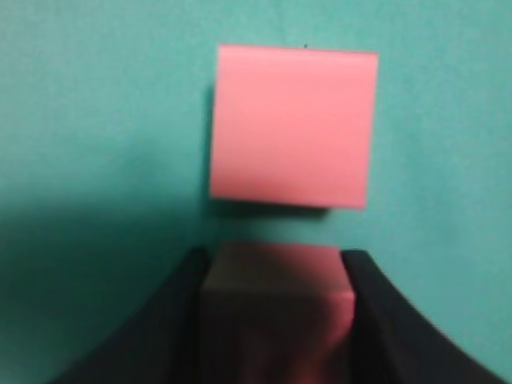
What width must the gripper clear to close on the cube seen at x=293, y=109?
A) 3.0cm
B) 4.9cm
A) 3.0cm
Looking at this photo, what's the depth of the cube seen at x=293, y=109?
A) 17.6cm
B) 4.9cm
C) 9.3cm
C) 9.3cm
